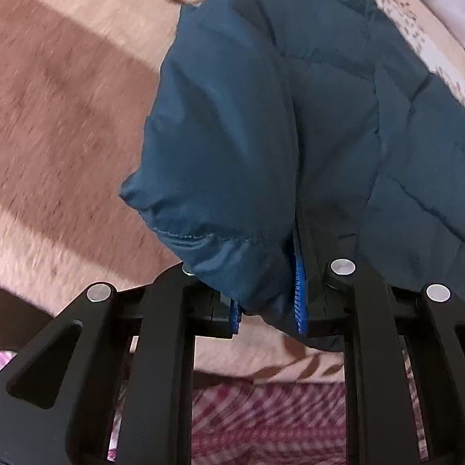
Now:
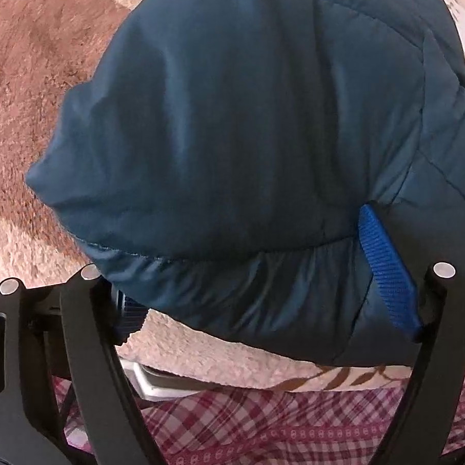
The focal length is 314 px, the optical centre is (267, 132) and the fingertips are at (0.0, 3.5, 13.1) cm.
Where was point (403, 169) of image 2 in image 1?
[365, 181]
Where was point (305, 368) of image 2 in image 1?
[280, 356]
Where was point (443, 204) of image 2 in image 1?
[402, 211]
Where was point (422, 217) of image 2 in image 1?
[383, 222]
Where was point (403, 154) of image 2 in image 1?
[363, 169]
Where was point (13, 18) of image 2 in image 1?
[29, 55]
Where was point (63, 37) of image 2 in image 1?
[74, 75]
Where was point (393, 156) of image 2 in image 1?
[355, 171]
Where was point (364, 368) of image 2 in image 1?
[337, 356]
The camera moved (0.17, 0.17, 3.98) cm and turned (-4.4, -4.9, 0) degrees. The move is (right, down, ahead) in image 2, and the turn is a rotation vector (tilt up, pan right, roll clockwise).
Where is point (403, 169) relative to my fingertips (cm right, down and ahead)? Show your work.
In image 1: (365, 181)
Lens distortion: too large to triangulate
Depth ≈ 12.4 cm
Right of the camera ≈ 5.8 cm
Down from the camera ≈ 1.6 cm
From the fingertips = (right, down, depth) - fingertips = (5.8, 1.6, 12.4) - (0.0, 3.5, 13.1) = (5.8, -1.9, -0.7) cm
Between the fingers? no
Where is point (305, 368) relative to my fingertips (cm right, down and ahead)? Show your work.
In image 1: (280, 356)
Lens distortion: too large to triangulate
Depth ≈ 14.2 cm
Right of the camera ≈ 2.2 cm
Down from the camera ≈ 13.7 cm
From the fingertips = (right, down, depth) - fingertips = (2.2, 13.7, 14.2) - (0.0, 3.5, 13.1) = (2.2, 10.2, 1.1) cm
Between the fingers? no
